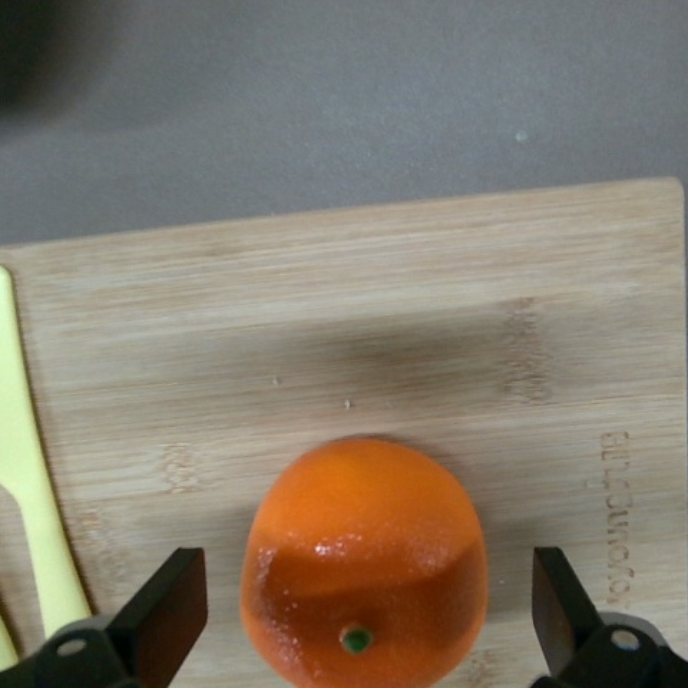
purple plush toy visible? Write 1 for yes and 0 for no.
0
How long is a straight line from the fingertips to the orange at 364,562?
roughly 1.9 centimetres
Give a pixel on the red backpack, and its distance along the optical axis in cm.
The camera can't see the red backpack from here.
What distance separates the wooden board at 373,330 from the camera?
roughly 18.6 centimetres
